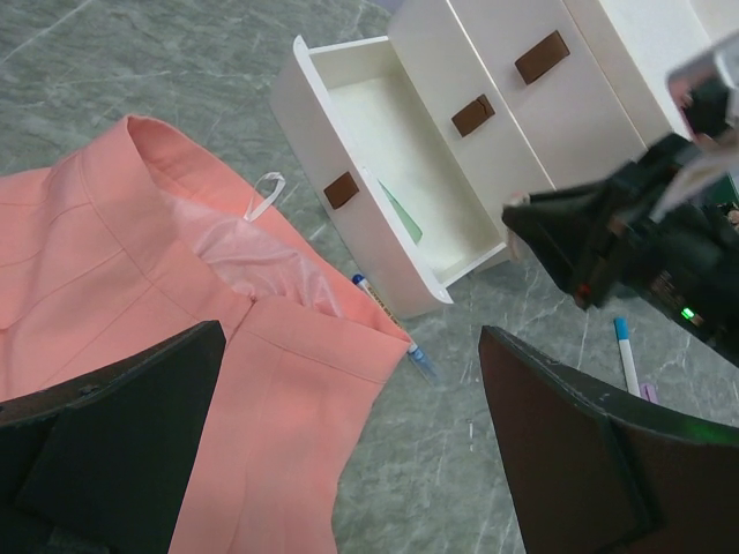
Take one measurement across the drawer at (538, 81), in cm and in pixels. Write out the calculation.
Physical size: about 7.2 cm
Endpoints: (506, 101), (590, 52)
Size in the image = sqrt((590 - 506)^2 + (101 - 52)^2) = 97 px
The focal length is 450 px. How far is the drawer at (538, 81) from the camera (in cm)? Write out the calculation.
Depth = focal length * physical size / size in the image = 450 * 7.2 / 97 = 33.4 cm
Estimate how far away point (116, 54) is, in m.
0.387
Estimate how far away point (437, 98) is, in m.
0.428
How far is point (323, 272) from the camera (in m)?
0.415
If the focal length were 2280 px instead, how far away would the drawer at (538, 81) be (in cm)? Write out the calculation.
Depth = focal length * physical size / size in the image = 2280 * 7.2 / 97 = 169.2 cm
